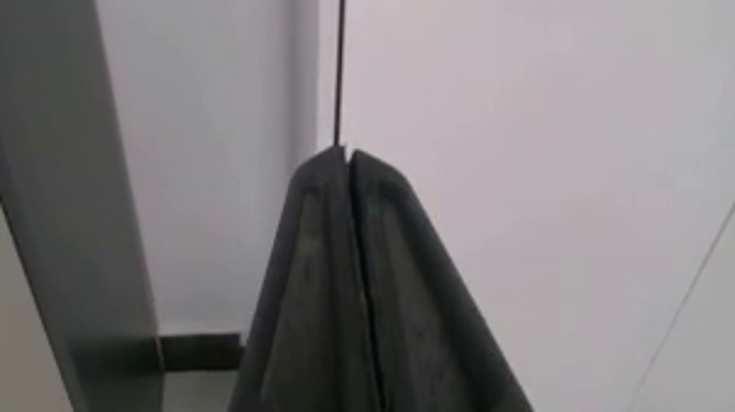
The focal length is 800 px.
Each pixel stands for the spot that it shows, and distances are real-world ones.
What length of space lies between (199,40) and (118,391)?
0.301 meters

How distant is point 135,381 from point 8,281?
0.325 m

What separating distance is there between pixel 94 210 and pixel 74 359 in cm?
11.6

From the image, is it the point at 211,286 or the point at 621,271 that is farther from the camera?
the point at 211,286

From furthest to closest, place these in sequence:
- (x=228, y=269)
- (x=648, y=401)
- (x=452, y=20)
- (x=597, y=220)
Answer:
1. (x=228, y=269)
2. (x=648, y=401)
3. (x=597, y=220)
4. (x=452, y=20)

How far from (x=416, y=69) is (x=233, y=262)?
505 mm

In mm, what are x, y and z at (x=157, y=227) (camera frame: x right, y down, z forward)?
(-210, 22, 779)

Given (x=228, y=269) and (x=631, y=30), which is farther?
(x=228, y=269)

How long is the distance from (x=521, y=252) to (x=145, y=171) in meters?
0.393

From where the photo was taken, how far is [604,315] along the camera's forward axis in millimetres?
529

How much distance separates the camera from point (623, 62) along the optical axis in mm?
376

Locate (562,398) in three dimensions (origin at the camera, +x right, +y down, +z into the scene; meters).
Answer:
(0.140, 0.141, 0.599)

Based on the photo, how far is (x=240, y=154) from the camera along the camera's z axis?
0.721 m

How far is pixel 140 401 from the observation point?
0.768m

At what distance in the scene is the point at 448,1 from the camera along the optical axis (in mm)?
340

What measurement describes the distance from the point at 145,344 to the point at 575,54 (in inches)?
22.50

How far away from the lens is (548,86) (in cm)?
38.0

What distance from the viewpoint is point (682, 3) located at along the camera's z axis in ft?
1.171

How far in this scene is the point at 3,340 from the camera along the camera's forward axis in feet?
1.561

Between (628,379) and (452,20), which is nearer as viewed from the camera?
(452,20)

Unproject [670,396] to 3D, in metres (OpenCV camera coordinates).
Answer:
(0.223, 0.142, 0.621)

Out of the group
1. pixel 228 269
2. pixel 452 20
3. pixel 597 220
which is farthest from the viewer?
pixel 228 269

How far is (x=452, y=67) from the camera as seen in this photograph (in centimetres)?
36.6
